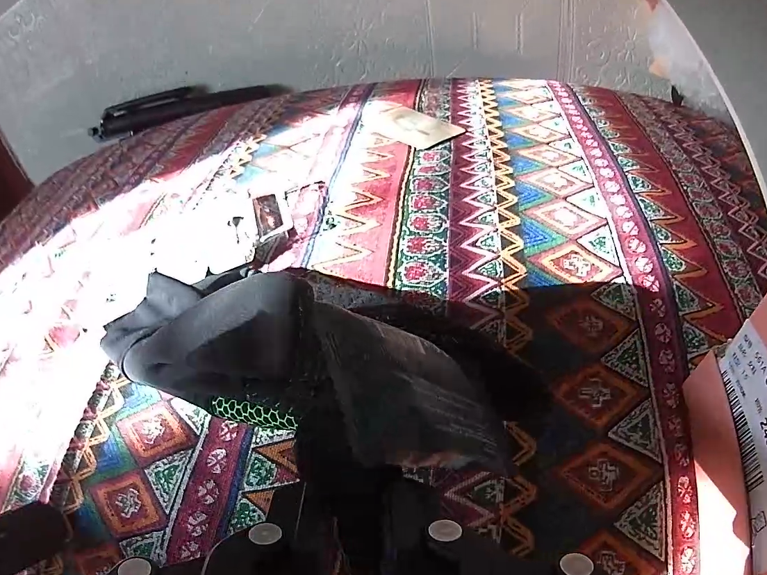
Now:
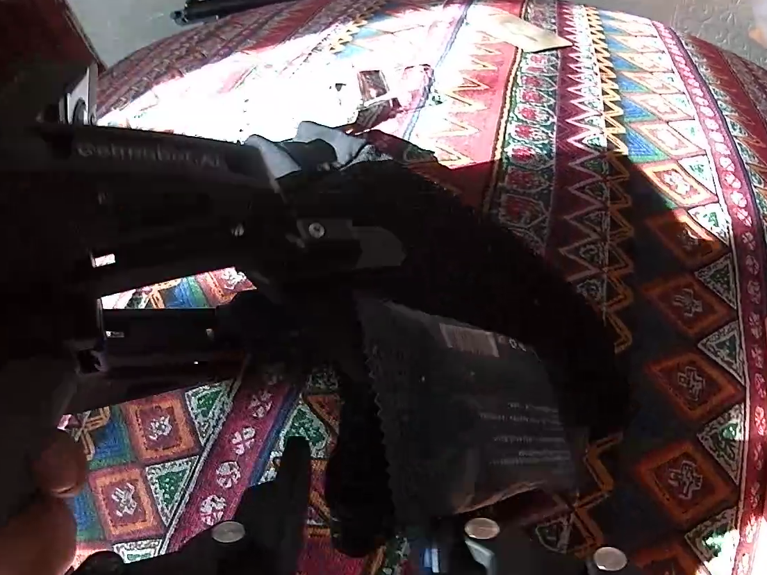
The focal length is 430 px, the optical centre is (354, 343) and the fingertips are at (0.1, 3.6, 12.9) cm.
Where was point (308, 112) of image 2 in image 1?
[208, 256]
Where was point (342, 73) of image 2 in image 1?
[240, 202]
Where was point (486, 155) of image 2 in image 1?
[380, 279]
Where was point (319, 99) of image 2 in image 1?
[218, 239]
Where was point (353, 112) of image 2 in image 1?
[249, 249]
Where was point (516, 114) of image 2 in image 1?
[408, 226]
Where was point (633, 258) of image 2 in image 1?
[534, 362]
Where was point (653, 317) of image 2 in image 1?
[558, 418]
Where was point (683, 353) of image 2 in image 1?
[593, 446]
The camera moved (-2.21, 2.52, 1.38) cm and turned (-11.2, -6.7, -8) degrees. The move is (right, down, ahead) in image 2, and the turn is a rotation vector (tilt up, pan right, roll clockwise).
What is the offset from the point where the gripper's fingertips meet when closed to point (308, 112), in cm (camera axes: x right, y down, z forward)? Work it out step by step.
Match in image 1: (208, 256)
Lens distortion: too large to triangulate
Depth ≈ 24.2 cm
Right of the camera ≈ -2.9 cm
Down from the camera ≈ -14.6 cm
From the fingertips = (right, down, depth) - fingertips = (-2.9, -14.6, 24.2) - (0.1, 3.6, 12.9) = (-3.0, -18.2, 11.3) cm
If I closed now, would that point be between the fingertips? no
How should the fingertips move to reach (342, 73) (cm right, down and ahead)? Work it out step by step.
Match in image 1: (240, 202)
Lens distortion: too large to triangulate
Depth ≈ 25.9 cm
Right of the camera ≈ -0.9 cm
Down from the camera ≈ -19.1 cm
From the fingertips = (right, down, depth) - fingertips = (-0.9, -19.1, 25.9) - (0.1, 3.6, 12.9) = (-1.0, -22.7, 13.0) cm
If I closed now, would that point be between the fingertips? no
